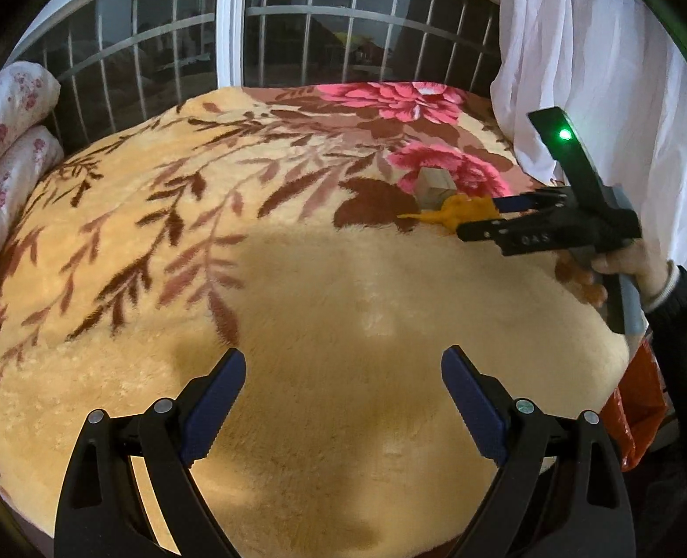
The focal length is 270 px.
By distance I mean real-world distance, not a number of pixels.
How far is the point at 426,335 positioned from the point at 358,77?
726 mm

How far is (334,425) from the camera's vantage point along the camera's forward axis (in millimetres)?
122

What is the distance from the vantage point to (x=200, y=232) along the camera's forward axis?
0.728 feet

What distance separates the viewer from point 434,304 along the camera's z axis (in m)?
0.19

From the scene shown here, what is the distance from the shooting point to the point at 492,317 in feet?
0.59

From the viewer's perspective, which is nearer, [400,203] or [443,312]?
[443,312]

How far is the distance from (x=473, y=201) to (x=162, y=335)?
298 mm

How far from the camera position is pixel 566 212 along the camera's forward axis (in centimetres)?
14.3

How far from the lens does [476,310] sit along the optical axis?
0.18 m

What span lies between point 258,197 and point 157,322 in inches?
6.20

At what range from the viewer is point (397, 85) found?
51.7 cm

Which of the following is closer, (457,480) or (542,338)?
(457,480)

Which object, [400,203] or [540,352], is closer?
[540,352]

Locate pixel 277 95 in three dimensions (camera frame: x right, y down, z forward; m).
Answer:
(-0.140, -0.387, 0.463)

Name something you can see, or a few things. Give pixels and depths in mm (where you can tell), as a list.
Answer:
- blanket (211, 258): 208 mm
- orange-red bag (638, 412)
- white curtain (607, 82)
- wrapper (457, 210): 255 mm

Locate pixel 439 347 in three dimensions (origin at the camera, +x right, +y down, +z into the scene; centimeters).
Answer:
(6.0, 4.3, 15.9)

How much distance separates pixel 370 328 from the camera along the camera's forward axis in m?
0.17

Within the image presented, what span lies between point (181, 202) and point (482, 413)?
0.30m
